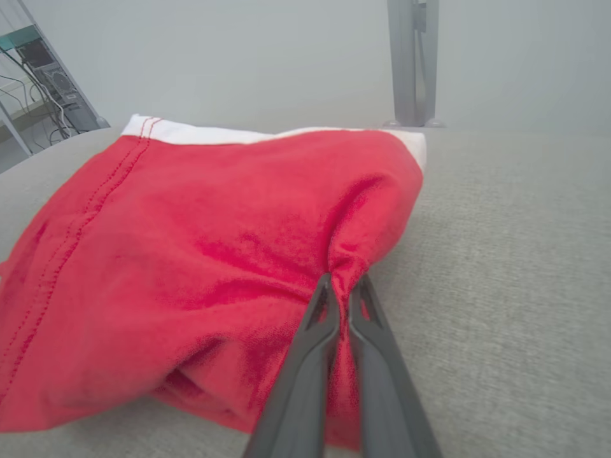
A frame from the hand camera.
point column 342, row 218 depth value: 10 centimeters.
true distance point column 39, row 16 to point column 287, row 249: 110 centimeters.
point column 346, row 216 distance from viewpoint: 10 centimeters.
distance camera to point column 168, row 170: 14 centimeters.
